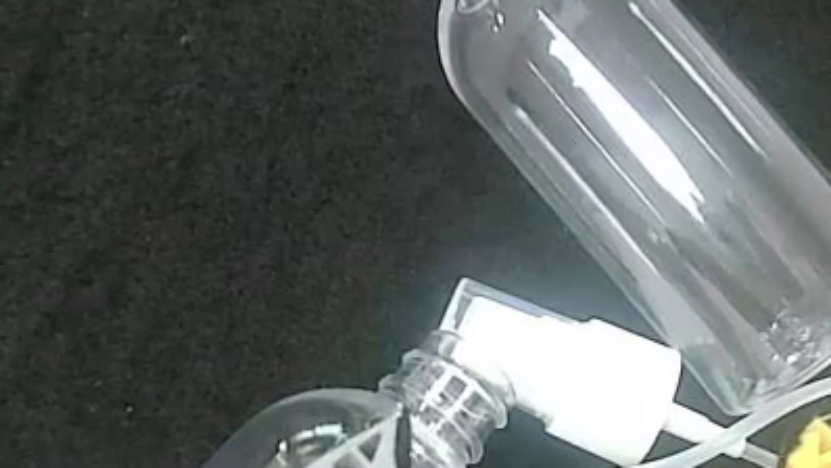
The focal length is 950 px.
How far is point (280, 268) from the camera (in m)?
0.182
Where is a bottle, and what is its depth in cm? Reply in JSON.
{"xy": [667, 166], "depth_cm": 17.1}
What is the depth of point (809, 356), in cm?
16.8
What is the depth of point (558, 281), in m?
0.194
